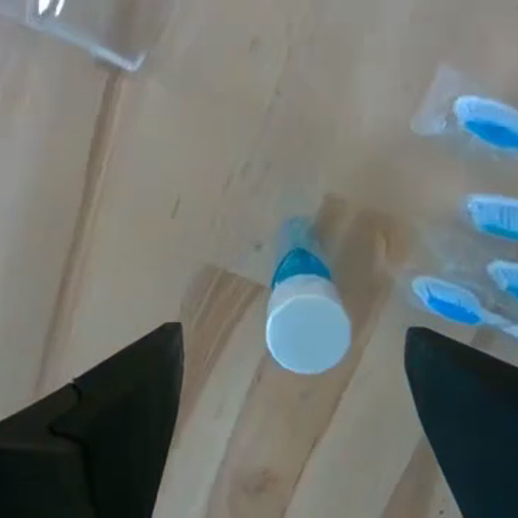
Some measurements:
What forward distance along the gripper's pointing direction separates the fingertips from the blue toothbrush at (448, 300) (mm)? 124 mm
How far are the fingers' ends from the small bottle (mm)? 22 mm
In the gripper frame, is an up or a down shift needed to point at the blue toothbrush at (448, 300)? down
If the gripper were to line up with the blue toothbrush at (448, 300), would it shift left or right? right
